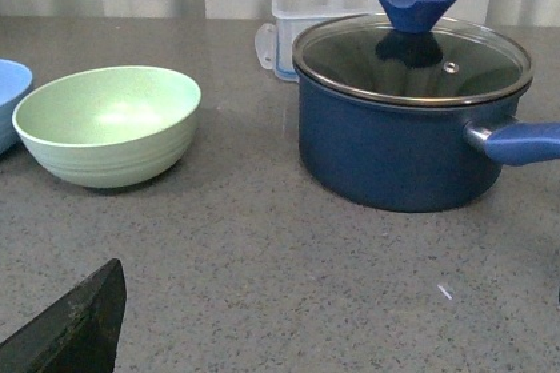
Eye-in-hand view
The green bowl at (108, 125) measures 12.1 cm across.
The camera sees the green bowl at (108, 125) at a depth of 44.1 cm.
